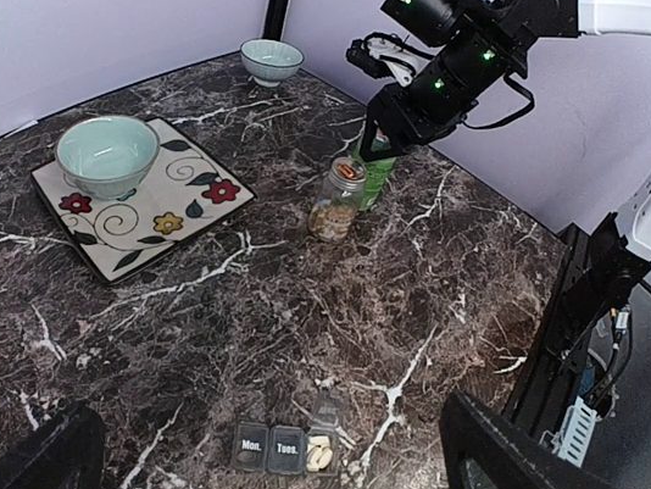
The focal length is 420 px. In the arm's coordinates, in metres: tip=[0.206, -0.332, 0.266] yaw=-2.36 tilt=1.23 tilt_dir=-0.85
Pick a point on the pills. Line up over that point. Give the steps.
Pills: pixel (320, 455)
Spot straight below the gripper: below the picture
Offset right in the picture ≈ 0.081 m
Offset up in the picture ≈ 0.046 m
Picture right, in the arm's axes = (cos(yaw), sin(yaw)) = (cos(-2.36), sin(-2.36)) = (-0.710, -0.704)
Picture up, in the arm's axes = (-sin(yaw), cos(yaw)) = (0.704, -0.710)
Move = offset right × picture right + offset up × picture up = 0.081 × (-0.710, -0.704) + 0.046 × (0.704, -0.710) = (-0.025, -0.090) m
Target = tip + move = (0.206, -0.332) + (-0.025, -0.090) = (0.181, -0.422) m
Distance to move = √((-0.025)² + (-0.090)²) = 0.093 m
Lined up already (within 0.02 m)? 0.093 ≥ 0.02, so no
